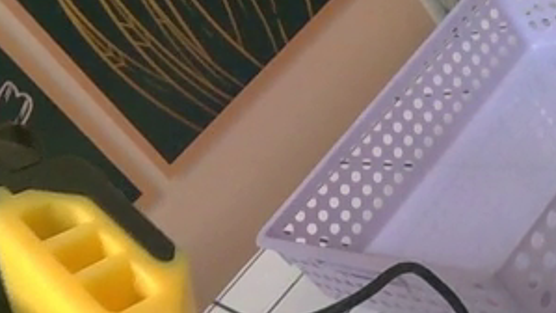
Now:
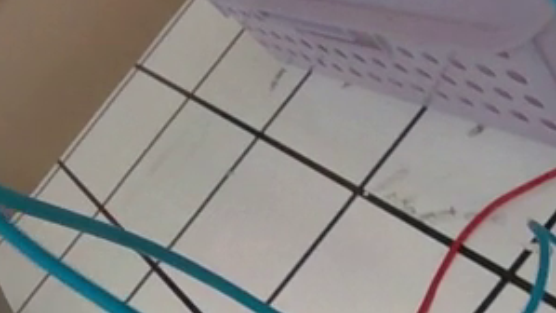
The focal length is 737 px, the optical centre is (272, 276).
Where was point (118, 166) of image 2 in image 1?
out of view
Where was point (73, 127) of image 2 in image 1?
out of view
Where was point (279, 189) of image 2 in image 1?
out of view
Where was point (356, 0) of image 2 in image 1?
[387, 254]
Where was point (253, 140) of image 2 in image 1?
out of view
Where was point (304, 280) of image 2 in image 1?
out of view
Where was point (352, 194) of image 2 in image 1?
out of view
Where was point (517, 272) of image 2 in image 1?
out of view
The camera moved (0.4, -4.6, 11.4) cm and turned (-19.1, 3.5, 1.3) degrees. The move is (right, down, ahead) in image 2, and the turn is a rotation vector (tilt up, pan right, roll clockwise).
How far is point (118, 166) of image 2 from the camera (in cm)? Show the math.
Same point in image 1: out of view, so can't triangulate
Depth ≈ 53.0 cm
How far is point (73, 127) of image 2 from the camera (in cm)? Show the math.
Same point in image 1: out of view, so can't triangulate
Depth ≈ 65.7 cm
